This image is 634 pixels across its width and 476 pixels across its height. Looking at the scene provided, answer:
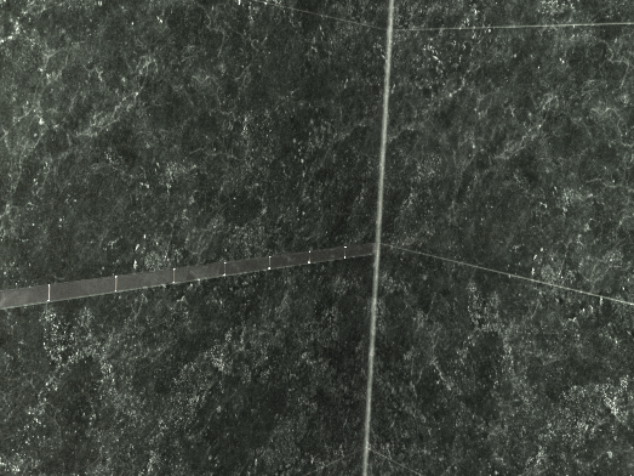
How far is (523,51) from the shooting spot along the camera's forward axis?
90.4 inches

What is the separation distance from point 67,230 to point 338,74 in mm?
853

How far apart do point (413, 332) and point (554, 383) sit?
54cm

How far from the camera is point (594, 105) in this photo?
210 cm

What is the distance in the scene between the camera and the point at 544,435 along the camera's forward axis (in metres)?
2.25

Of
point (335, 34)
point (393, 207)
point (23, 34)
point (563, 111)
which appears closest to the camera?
point (23, 34)

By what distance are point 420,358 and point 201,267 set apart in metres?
0.65

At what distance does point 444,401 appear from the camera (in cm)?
257

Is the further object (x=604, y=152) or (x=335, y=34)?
(x=335, y=34)

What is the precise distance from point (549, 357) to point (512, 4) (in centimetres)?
79

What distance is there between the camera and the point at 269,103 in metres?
2.40

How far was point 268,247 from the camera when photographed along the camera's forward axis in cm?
246

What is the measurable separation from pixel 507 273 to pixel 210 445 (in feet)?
2.38

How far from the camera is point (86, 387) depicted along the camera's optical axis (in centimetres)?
207

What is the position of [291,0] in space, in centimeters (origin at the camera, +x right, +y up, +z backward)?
(-5, 52, -243)

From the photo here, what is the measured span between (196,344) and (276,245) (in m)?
0.31

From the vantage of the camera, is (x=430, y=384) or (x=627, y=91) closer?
(x=627, y=91)

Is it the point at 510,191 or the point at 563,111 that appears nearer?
the point at 563,111

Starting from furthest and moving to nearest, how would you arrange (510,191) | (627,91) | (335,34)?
(335,34) → (510,191) → (627,91)

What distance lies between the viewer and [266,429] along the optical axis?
252 centimetres

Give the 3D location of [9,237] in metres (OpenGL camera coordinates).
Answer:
(-0.48, 0.00, -1.90)

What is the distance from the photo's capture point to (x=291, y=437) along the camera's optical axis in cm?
261

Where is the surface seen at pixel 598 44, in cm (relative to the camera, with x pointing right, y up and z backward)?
(56, 39, -208)
